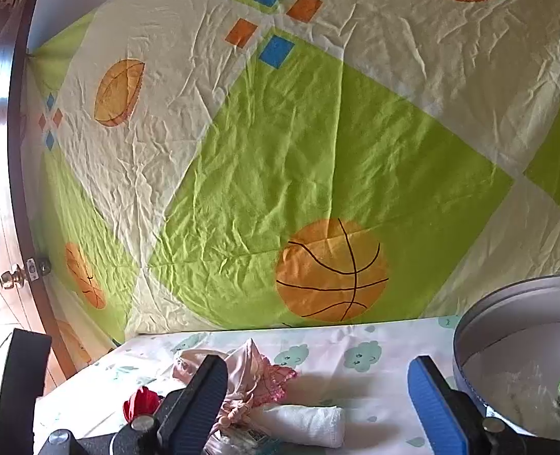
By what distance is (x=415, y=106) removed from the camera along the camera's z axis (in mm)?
309

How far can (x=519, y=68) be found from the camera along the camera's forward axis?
0.256m

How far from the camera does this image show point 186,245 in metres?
0.457

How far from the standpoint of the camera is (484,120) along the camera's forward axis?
0.287m

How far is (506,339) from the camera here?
25.3cm

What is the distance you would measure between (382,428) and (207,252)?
328mm

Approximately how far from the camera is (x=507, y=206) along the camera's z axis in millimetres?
303

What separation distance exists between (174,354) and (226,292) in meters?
0.144

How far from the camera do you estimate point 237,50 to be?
0.377 m

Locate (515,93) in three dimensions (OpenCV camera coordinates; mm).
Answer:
(260, -171, 266)

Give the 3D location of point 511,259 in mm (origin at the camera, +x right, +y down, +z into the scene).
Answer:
(289, 29, 318)

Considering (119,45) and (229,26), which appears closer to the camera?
(229,26)

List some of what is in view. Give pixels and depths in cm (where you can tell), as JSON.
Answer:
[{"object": "towel roll", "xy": [303, 425], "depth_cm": 20.2}, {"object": "red pouch", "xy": [141, 404], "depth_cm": 22.4}, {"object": "wooden door", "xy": [21, 278]}, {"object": "basketball-print sheet", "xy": [339, 156], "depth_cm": 35.2}, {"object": "round metal tin", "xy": [477, 335], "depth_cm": 24.2}]

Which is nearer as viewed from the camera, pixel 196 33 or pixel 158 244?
pixel 196 33

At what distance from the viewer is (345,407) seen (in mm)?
246

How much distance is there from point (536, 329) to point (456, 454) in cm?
30.8

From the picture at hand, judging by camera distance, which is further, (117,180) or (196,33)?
(117,180)

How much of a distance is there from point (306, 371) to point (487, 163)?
0.318 m
